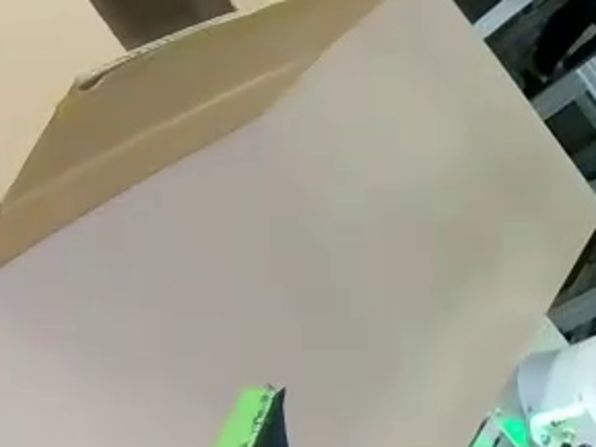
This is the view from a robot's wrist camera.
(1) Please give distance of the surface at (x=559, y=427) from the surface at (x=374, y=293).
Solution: Estimated: 381 millimeters.
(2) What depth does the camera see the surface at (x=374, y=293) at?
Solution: Roughly 684 millimeters from the viewpoint.
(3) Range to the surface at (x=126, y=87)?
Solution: It's 366 millimeters away.
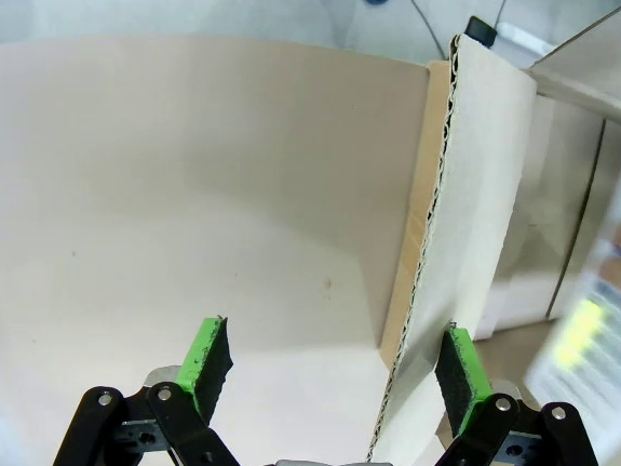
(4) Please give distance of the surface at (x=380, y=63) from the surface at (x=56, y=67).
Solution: Estimated: 210 millimeters.
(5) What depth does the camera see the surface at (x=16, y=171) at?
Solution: Roughly 207 millimeters from the viewpoint.
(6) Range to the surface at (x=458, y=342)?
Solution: It's 135 millimeters away.
